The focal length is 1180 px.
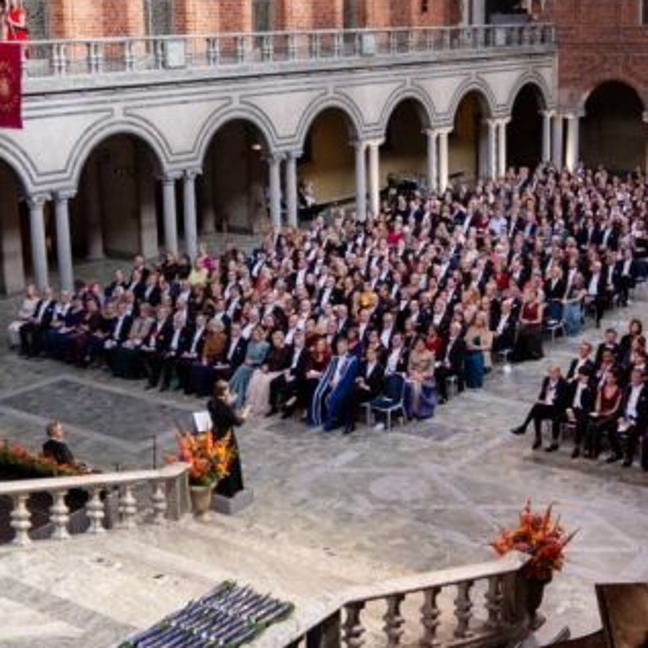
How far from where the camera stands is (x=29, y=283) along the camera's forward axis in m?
25.0

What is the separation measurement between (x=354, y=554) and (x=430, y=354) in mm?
5295

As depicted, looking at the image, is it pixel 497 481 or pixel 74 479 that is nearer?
pixel 74 479

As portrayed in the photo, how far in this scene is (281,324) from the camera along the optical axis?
17.7 meters

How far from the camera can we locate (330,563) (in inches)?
410

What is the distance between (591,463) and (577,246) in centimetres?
909

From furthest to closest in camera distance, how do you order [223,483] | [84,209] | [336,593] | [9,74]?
[84,209] → [9,74] → [223,483] → [336,593]

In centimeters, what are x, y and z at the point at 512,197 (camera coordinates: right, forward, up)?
(450, 2799, 304)

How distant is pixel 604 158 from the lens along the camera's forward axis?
1526 inches

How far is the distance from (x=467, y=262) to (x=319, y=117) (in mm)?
14157

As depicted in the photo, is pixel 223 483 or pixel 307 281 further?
pixel 307 281

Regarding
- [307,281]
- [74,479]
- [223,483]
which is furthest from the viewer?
[307,281]

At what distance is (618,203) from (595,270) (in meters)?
5.78

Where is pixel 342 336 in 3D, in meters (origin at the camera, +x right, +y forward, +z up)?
(0.27, 16.75, -0.16)

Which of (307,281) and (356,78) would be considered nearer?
(307,281)

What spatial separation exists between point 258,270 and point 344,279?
192cm

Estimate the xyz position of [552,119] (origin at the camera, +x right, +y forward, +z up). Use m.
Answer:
(7.31, 37.20, 6.53)

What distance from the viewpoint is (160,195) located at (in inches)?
1139

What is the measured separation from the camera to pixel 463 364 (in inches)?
696

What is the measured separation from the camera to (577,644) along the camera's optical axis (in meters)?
8.15

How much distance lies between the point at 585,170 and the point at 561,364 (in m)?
14.2

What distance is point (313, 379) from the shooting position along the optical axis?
16.5 m

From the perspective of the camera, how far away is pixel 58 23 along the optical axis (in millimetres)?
25303
